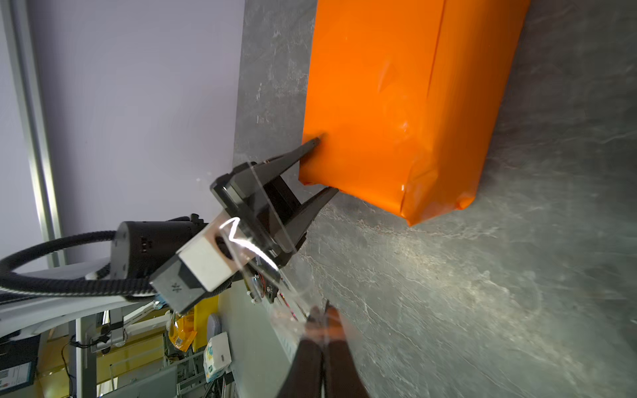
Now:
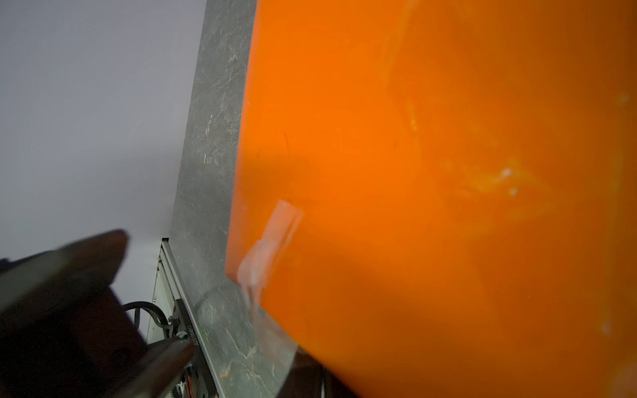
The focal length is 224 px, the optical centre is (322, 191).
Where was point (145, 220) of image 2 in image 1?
[212, 172]
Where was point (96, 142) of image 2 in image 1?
[175, 111]
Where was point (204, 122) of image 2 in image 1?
[255, 89]
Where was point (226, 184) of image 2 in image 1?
[278, 137]
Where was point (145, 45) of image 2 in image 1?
[202, 25]
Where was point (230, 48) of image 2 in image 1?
[273, 25]
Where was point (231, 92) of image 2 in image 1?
[277, 63]
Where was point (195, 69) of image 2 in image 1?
[241, 42]
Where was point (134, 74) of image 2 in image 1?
[196, 52]
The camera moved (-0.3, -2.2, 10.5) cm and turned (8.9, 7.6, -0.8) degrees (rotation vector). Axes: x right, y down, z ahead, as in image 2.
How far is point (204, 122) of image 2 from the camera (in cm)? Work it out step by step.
Same point in image 1: (255, 89)
Lens distortion: small, but non-square pixels can throw off triangulation
Depth: about 41.3 cm
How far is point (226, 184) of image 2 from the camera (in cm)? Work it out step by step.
Same point in image 1: (278, 137)
Lens distortion: small
Corrected for the turn = (278, 137) rotated by (-8.9, -7.6, 0.8) degrees = (248, 171)
Shift in x = 248 - 226 = 22 px
Pixels from centre = 248 - 322 = -74 px
Depth = (focal length * move right - pixels from centre * move ahead) / shift = (224 * (-0.3) - (-74) * 10.5) / 22 = (-67.2 - (-777)) / 22 = 709.8 / 22 = 32.3 cm
